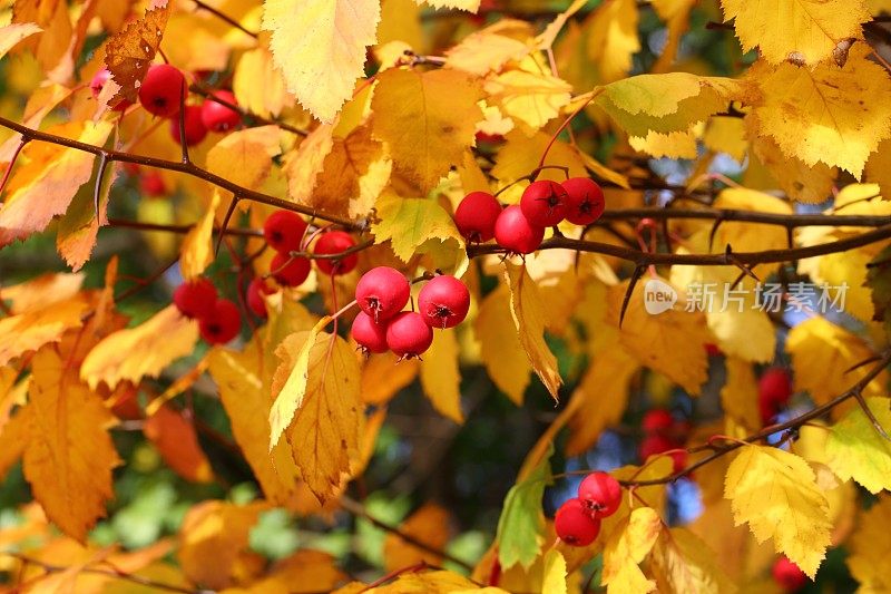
### Judge whether the bright red fruit at (443, 302) lies more than 20 centimeters away from the camera.
yes

### Judge whether the green leaf at (524, 518) lies more than 20 centimeters away from the camera.
yes

### Judge whether the yellow leaf at (67, 447) lies more than 30 centimeters away from the camera.
yes

### Judge whether the berry cluster at (529, 213) lies more than 22 centimeters away from the camera.
yes

### Judge whether point (70, 485) lies more than 29 centimeters away from the camera.
yes

### Judge whether point (820, 30) lies more than 20 centimeters away from the camera.
yes

### Is point (383, 88) farther from the camera than point (400, 6), or is it the other way around?
point (400, 6)

